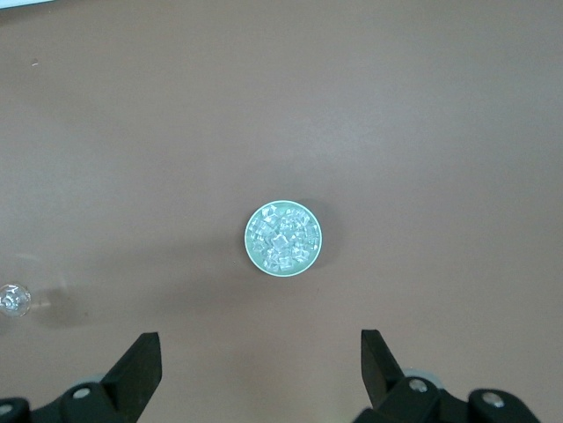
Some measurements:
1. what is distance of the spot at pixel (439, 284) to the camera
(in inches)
25.4 inches.
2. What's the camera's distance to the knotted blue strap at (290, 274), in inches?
I can't see the knotted blue strap here.
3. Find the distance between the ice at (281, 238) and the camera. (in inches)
24.0 inches.
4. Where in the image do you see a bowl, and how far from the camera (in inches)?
(251, 251), 23.7 inches
